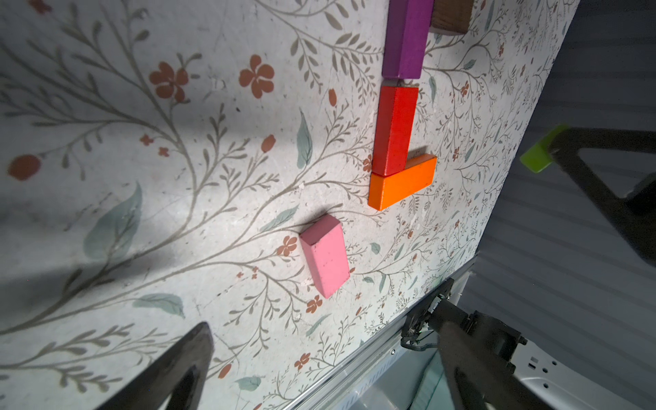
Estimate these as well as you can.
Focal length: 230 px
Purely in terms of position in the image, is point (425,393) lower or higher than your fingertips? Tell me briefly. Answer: Point (425,393) is lower in the image.
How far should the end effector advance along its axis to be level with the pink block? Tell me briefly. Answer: About 6.4 centimeters.
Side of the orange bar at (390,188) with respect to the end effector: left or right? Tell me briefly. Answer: Right.
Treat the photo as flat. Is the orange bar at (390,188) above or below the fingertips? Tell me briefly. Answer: The orange bar at (390,188) appears above the fingertips in the photo.
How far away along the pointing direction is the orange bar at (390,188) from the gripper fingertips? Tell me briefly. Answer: Roughly 11.3 centimeters.
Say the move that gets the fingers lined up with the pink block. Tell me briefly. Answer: Roughly 0.3 centimeters left and 0.1 centimeters up.
